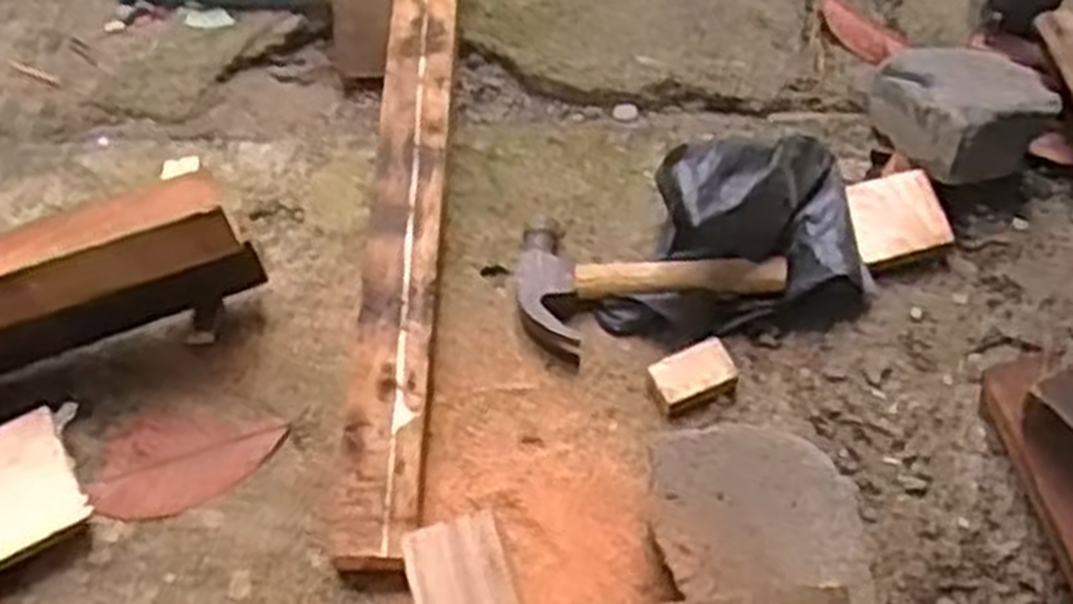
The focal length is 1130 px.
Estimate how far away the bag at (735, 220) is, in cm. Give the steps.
Endpoints: (598, 306), (862, 304)
Physical size ≈ 20.9 cm
Size in the image = √((862 − 598)² + (306 − 304)²) = 264 px
Depth = focal length × physical size ÷ size in the image = 1130 × 20.9 ÷ 264 = 89.5 cm
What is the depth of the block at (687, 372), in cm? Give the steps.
Endpoints: (652, 394), (733, 360)
Physical size ≈ 6.8 cm
Size in the image = √((733 − 652)² + (394 − 360)²) = 88 px
Depth = focal length × physical size ÷ size in the image = 1130 × 6.8 ÷ 88 = 87.3 cm
